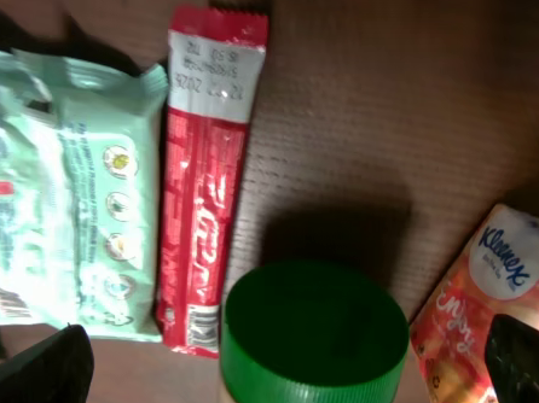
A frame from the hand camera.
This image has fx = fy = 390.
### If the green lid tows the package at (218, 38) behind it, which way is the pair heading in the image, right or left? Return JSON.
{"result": "right"}

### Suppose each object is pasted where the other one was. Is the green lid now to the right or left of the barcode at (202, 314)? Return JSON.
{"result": "left"}

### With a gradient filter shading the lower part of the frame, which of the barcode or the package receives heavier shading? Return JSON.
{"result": "the barcode"}

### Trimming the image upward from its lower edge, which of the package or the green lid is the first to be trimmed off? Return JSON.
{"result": "the green lid"}

